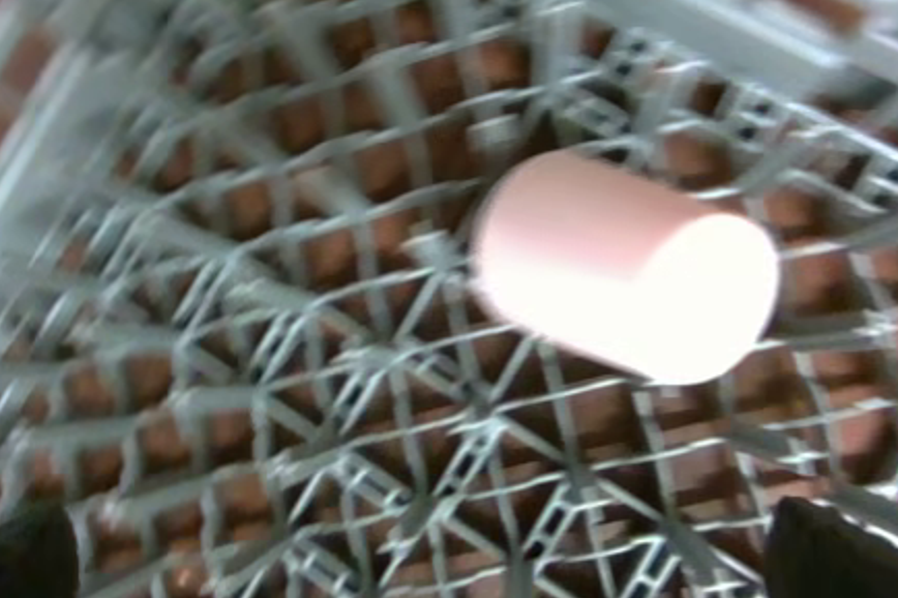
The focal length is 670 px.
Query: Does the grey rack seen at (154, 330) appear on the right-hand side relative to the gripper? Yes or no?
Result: No
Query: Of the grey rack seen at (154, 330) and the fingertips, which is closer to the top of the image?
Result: The grey rack seen at (154, 330)
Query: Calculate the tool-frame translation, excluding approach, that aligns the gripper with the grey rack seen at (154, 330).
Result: 0.147m left, 0.085m down
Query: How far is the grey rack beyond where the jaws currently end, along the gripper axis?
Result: 0.249m
